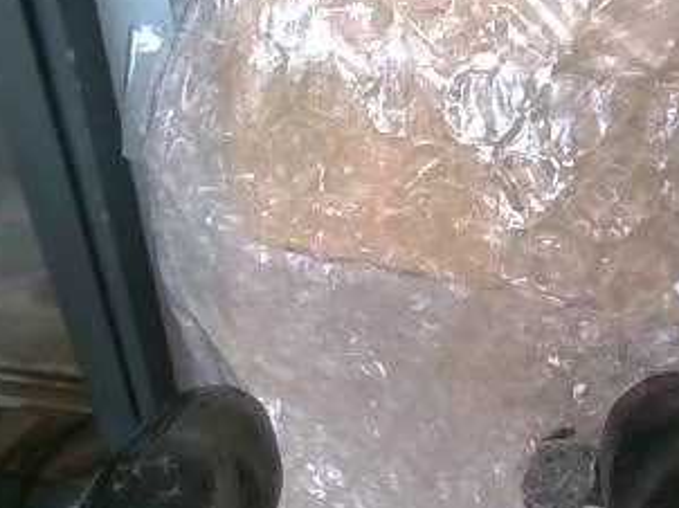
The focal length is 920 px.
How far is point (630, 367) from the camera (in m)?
0.12
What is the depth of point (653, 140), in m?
0.10
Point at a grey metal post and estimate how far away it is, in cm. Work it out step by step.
Pixel: (52, 131)
Edge pixels: (6, 146), (116, 112)
Span in pixels = √((116 - 6)² + (146 - 112)²) = 115 px
Physical span ≈ 9.2 cm
Distance from the camera = focal length × physical span / span in pixels = 920 × 9.2 / 115 = 73.6 cm
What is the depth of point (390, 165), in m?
0.11
